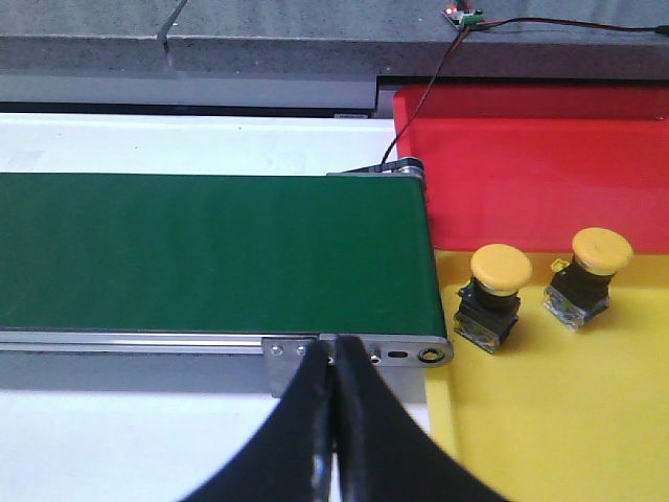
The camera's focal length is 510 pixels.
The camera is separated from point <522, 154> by fifty-five centimetres.
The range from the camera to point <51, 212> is thirty-eight centimetres.
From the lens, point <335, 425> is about nine centimetres away.
